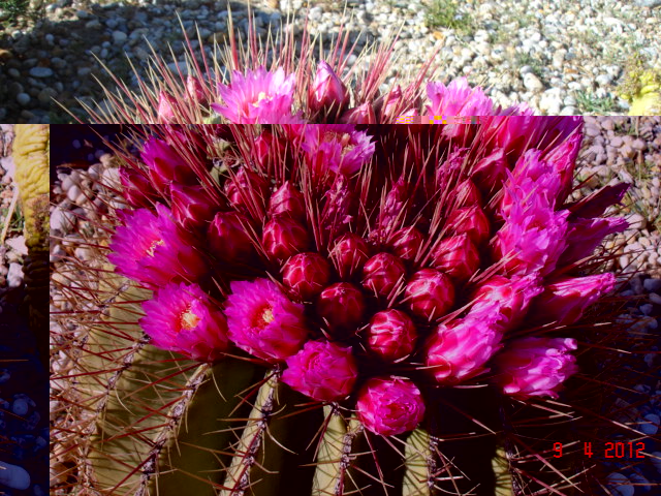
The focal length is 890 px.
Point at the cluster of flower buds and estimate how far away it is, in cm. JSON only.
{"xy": [370, 246], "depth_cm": 45.0}
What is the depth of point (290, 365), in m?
0.405
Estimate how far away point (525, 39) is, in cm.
58.4
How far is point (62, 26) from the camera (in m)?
0.549
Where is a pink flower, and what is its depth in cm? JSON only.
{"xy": [154, 249], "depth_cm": 44.3}
